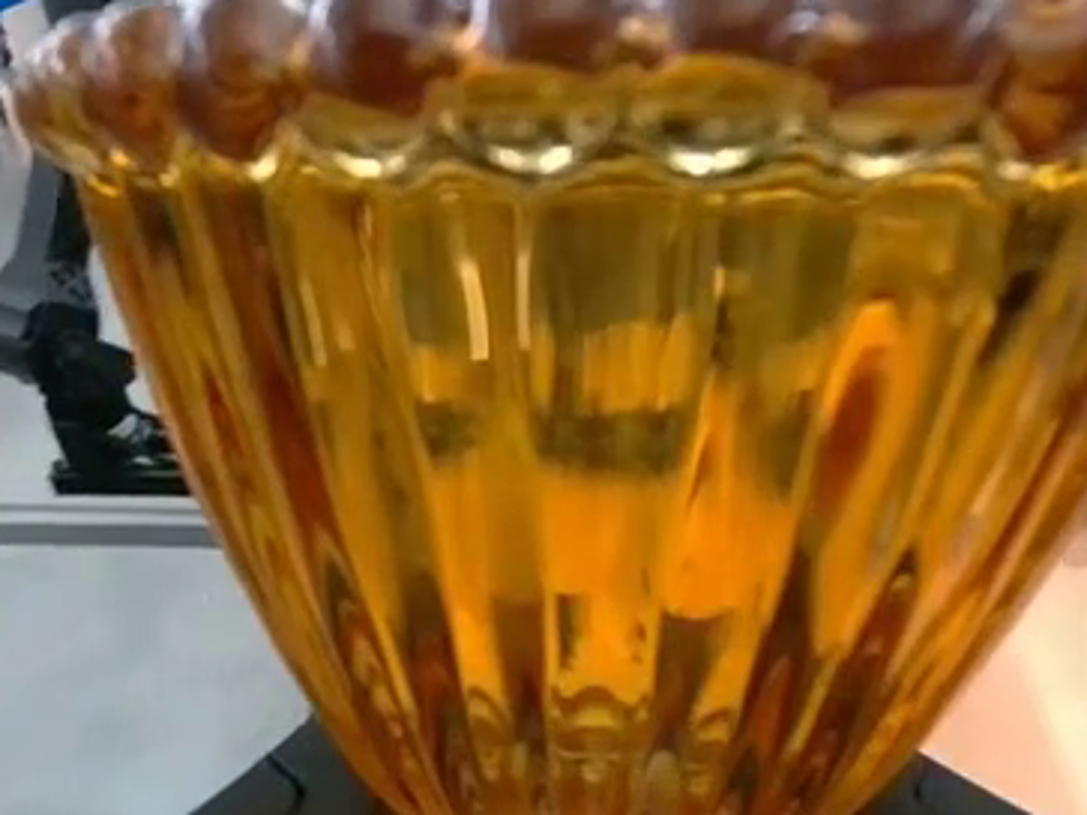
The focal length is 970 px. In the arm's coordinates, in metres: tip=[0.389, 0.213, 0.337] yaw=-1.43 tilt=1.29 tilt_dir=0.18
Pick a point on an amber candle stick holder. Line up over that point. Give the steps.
Amber candle stick holder: at (663, 292)
Spot straight below the gripper: below the picture
Offset right in the picture ≈ 0.006 m
Offset up in the picture ≈ -0.029 m (measured in the arm's xy plane; from this camera angle, the point appears above the landing spot)
Picture right, in the arm's axes = (cos(yaw), sin(yaw)) = (cos(-1.43), sin(-1.43)) = (0.140, -0.990)
Picture up, in the arm's axes = (-sin(yaw), cos(yaw)) = (0.990, 0.140)
Move = offset right × picture right + offset up × picture up = 0.006 × (0.140, -0.990) + (-0.029) × (0.990, 0.140) = (-0.028, -0.010) m
Goal = tip + move = (0.389, 0.213) + (-0.028, -0.010) = (0.361, 0.203) m
Distance to move = √((-0.028)² + (-0.010)²) = 0.030 m
Lined up already (within 0.02 m)? 0.030 ≥ 0.02, so no
